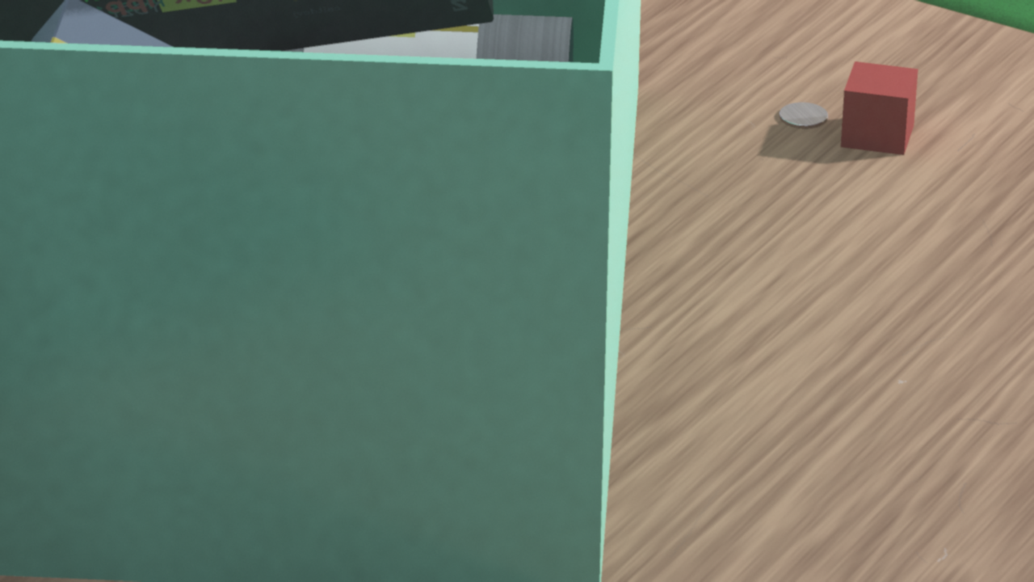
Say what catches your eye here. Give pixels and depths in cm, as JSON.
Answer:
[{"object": "block", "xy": [879, 107], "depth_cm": 165.9}]

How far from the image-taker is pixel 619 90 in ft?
4.466

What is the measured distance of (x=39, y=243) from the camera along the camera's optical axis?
131.2 centimetres

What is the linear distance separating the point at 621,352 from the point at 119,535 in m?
0.249

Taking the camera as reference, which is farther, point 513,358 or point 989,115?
point 989,115

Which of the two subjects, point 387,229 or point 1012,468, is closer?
point 387,229

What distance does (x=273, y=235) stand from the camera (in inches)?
51.34

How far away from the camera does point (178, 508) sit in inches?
53.79

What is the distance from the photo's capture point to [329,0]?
4.885ft

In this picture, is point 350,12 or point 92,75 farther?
point 350,12

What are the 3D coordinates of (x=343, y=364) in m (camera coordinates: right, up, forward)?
(-0.061, -0.026, 1.330)

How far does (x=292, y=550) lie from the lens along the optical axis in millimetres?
1373

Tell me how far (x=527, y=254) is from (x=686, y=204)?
0.335 metres

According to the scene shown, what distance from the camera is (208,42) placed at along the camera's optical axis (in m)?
1.510

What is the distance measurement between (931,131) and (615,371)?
0.856 ft

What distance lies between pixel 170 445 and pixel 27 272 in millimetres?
85

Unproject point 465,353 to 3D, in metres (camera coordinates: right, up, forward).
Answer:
(-0.018, -0.022, 1.324)

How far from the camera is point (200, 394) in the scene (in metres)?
1.340
